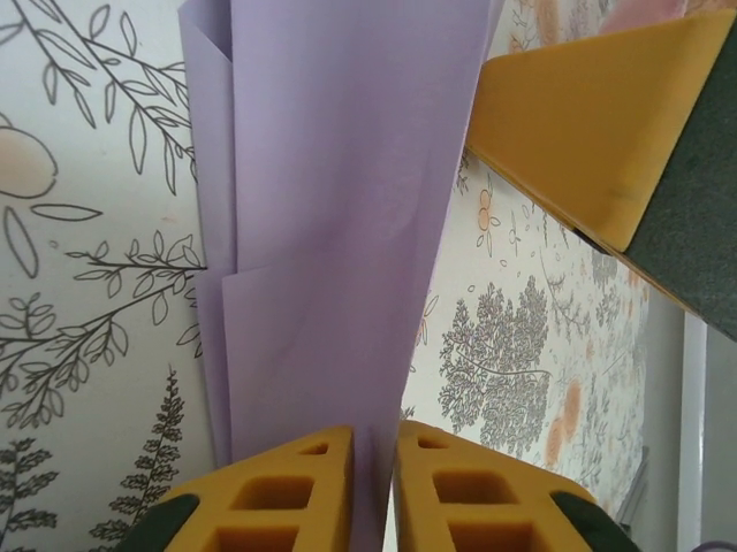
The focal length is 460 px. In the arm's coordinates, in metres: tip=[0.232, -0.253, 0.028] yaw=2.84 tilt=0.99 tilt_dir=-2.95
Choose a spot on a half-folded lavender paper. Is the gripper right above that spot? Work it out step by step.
Half-folded lavender paper: pixel (334, 229)
Going straight down, the gripper lands at: (372, 444)
Error right in the picture ≈ -0.004 m
Error up in the picture ≈ 0.045 m
Picture right, in the arm's axes = (cos(yaw), sin(yaw)) = (cos(2.84), sin(2.84)) = (-0.955, 0.297)
Picture up, in the arm's axes = (-sin(yaw), cos(yaw)) = (-0.297, -0.955)
Move = error right × picture right + error up × picture up = -0.004 × (-0.955, 0.297) + 0.045 × (-0.297, -0.955) = (-0.010, -0.044) m
Goal = tip + move = (0.232, -0.253) + (-0.010, -0.044) = (0.222, -0.297) m
Length of the move = √((-0.010)² + (-0.044)²) = 0.045 m
Lined up (within 0.02 m)? 0.045 ≥ 0.02, so no
